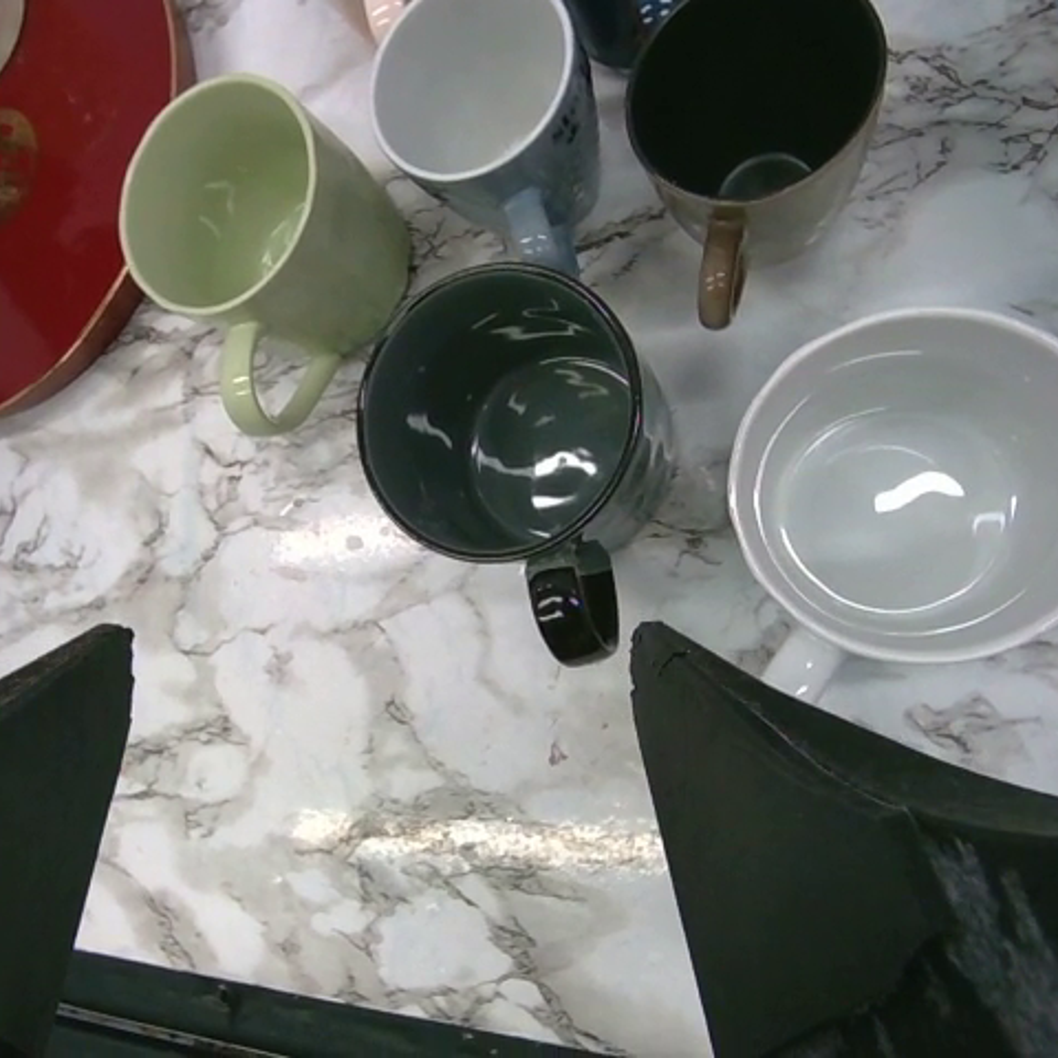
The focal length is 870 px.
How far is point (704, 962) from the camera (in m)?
0.11
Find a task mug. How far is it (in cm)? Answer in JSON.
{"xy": [920, 490], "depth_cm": 28.5}
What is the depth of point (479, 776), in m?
0.34
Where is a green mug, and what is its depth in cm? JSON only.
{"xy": [258, 230], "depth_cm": 38.2}
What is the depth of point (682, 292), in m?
0.32
